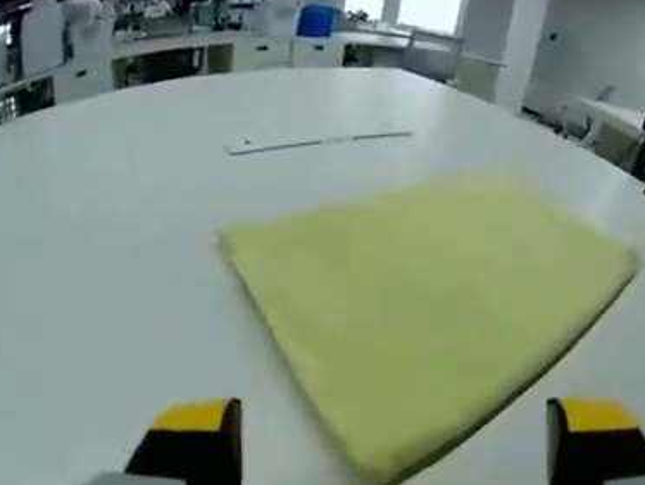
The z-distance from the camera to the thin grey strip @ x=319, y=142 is 0.50 m.
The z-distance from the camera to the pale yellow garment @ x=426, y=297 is 0.25 m.
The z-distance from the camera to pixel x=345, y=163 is 0.45 m.
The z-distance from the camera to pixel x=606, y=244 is 0.33 m.
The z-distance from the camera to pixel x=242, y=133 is 0.52 m.
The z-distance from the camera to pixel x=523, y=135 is 0.66 m.
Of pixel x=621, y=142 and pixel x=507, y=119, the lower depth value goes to pixel x=507, y=119.
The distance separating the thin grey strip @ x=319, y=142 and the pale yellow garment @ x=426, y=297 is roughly 0.32 m.
